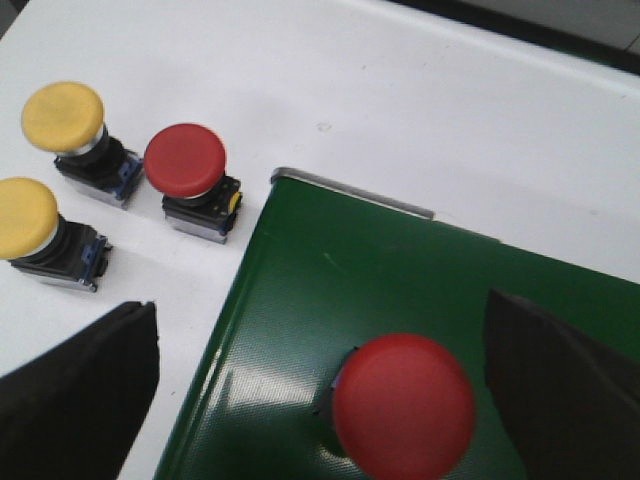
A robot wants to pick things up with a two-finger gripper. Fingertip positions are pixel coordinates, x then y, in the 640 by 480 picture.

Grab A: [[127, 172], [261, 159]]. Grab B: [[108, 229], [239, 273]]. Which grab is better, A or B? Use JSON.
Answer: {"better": "A", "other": "misses"}

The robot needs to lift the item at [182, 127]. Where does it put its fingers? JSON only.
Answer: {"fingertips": [[139, 207], [250, 162]]}

